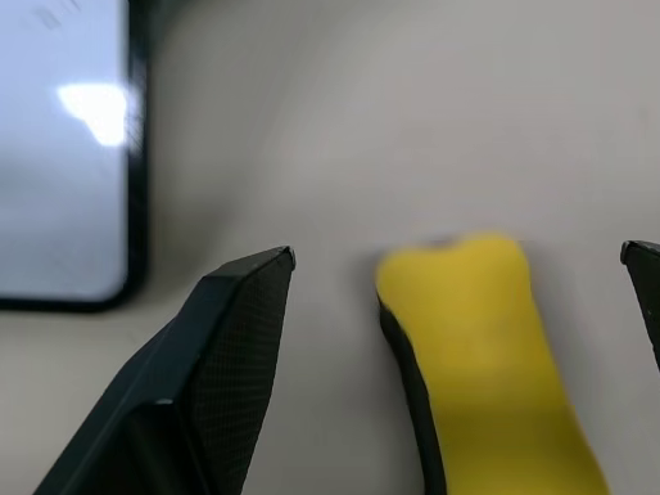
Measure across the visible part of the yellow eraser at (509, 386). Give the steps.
Physical size ≈ 3.4 cm
Edges: (431, 412), (557, 371)
Size in pixels = √((557 − 431)² + (412 − 371)²) = 133 px
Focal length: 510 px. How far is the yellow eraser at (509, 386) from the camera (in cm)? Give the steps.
Depth = focal length × physical size ÷ size in pixels = 510 × 3.4 ÷ 133 = 13.0 cm
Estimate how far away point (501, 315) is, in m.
0.132
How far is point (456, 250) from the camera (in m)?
0.142
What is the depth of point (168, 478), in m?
0.061
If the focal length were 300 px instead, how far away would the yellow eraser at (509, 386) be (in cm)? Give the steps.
Depth = focal length × physical size ÷ size in pixels = 300 × 3.4 ÷ 133 = 7.7 cm
